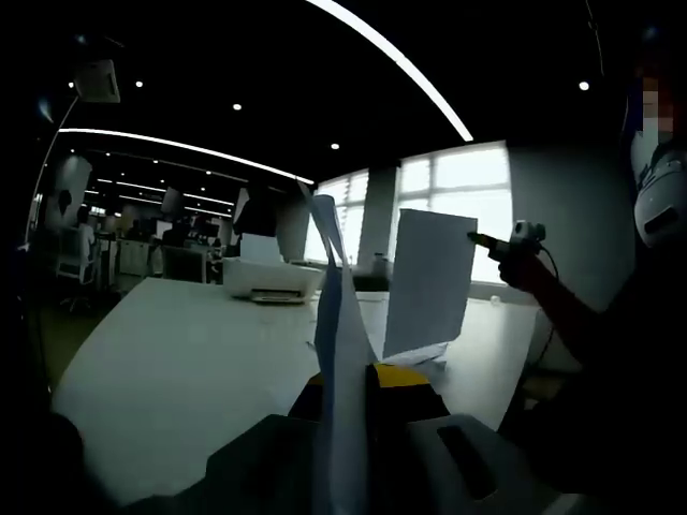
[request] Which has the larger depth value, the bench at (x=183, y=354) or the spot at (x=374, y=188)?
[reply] the spot at (x=374, y=188)
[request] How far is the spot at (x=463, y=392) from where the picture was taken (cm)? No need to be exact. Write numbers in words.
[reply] thirty centimetres
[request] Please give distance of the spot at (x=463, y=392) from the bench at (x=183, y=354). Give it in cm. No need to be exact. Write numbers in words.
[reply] forty-eight centimetres
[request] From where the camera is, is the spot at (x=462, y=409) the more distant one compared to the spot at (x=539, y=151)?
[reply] no
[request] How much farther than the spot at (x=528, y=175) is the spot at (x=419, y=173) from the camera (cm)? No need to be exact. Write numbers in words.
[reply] one hundred seventeen centimetres
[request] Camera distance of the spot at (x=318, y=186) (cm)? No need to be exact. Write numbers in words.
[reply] five hundred one centimetres
